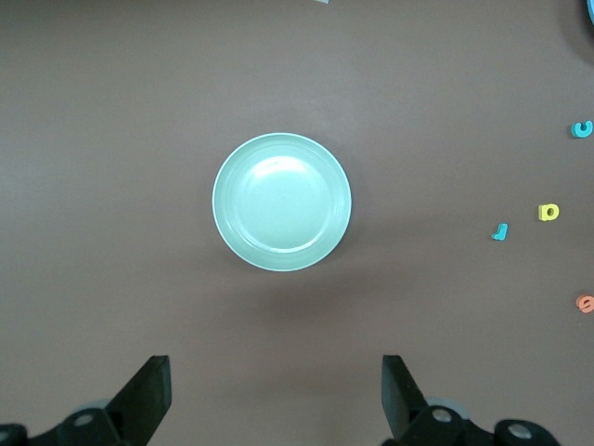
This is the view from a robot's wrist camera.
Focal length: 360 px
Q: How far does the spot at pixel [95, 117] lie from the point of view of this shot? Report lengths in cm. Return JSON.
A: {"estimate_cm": 52.0}
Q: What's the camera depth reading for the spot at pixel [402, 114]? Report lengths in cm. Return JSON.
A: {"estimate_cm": 51.2}
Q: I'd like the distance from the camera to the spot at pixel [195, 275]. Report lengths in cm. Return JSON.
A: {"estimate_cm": 55.4}
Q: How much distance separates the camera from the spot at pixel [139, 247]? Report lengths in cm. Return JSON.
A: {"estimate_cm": 54.9}
